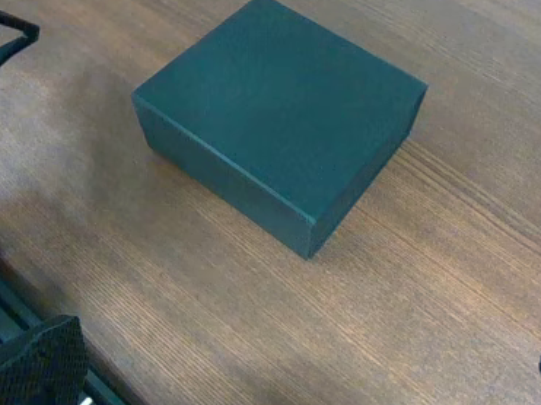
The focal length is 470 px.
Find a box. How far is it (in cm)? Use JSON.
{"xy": [277, 111], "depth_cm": 41.5}
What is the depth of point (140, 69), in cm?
54.3
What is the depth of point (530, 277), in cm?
43.9
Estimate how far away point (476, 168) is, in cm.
49.9
